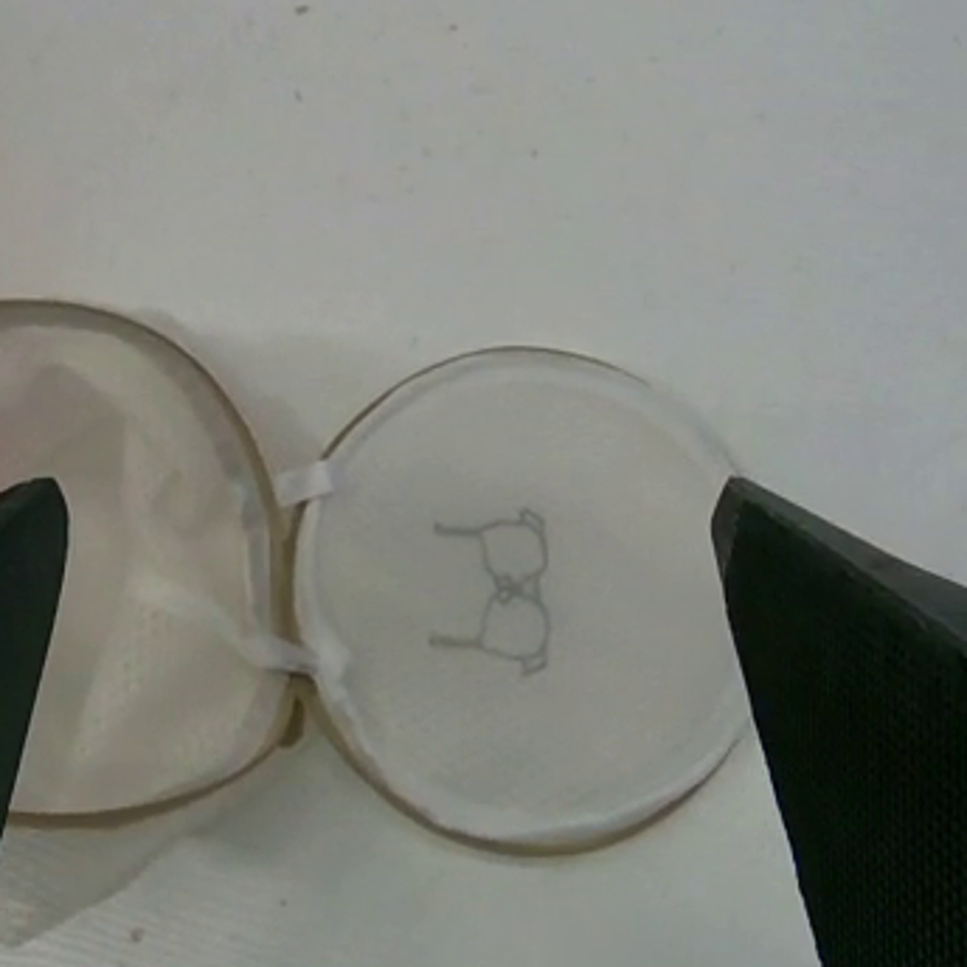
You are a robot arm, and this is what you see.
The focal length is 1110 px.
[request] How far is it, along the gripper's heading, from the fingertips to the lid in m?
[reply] 0.123 m
